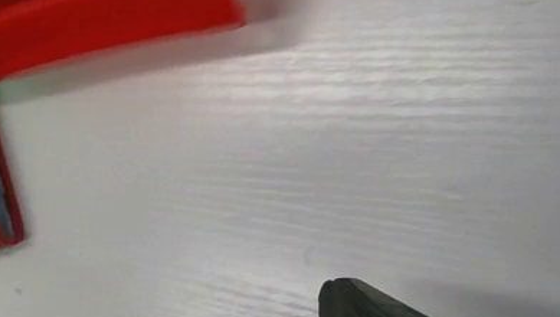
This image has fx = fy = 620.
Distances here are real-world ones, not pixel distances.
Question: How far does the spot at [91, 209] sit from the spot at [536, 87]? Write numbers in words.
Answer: Seventeen centimetres.

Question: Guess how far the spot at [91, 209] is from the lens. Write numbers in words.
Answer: Twenty-six centimetres.

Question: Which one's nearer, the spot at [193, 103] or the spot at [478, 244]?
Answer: The spot at [478, 244].

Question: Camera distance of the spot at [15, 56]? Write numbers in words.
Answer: Twenty-three centimetres.

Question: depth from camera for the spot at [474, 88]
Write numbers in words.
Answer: Twenty-one centimetres.

